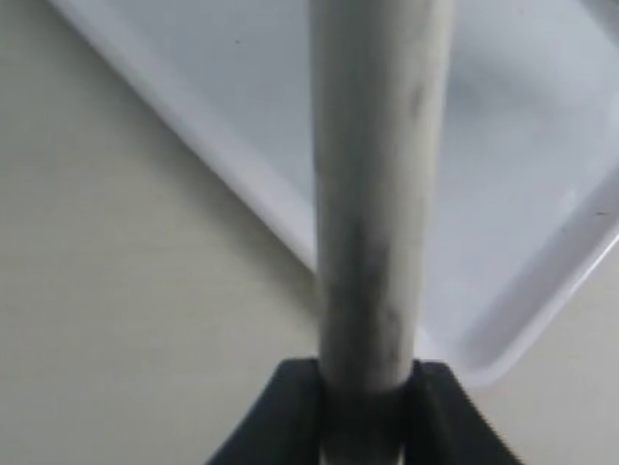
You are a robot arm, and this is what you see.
<question>Tell me whether point <348, 155> is closer to the camera than point <115, 449>.
[A] No
[B] Yes</question>
<answer>B</answer>
<question>Tell me the distance from the viewpoint to point <537, 340>.
[A] 30.2cm
[B] 56.8cm
[C] 16.0cm
[D] 8.5cm</question>
<answer>A</answer>
<question>Range to point <271, 6>?
[A] 58.0cm
[B] 15.2cm
[C] 29.7cm
[D] 113.2cm</question>
<answer>C</answer>
<question>What's the camera depth reading for point <43, 49>?
[A] 11.9cm
[B] 27.9cm
[C] 18.3cm</question>
<answer>B</answer>
<question>does point <345, 224> sit further than 20cm away from the lens
[A] No
[B] Yes</question>
<answer>A</answer>
